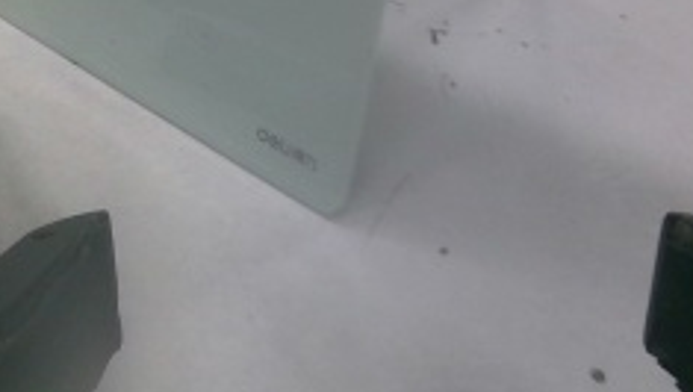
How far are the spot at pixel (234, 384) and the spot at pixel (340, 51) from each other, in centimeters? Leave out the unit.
8.2
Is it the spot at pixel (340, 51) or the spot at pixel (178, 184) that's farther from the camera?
spot at pixel (178, 184)
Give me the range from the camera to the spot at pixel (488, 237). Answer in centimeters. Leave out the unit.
17.0
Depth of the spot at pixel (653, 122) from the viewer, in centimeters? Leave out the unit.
19.2
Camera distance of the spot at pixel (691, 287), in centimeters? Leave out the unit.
8.5
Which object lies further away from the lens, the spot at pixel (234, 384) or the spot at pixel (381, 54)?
spot at pixel (381, 54)
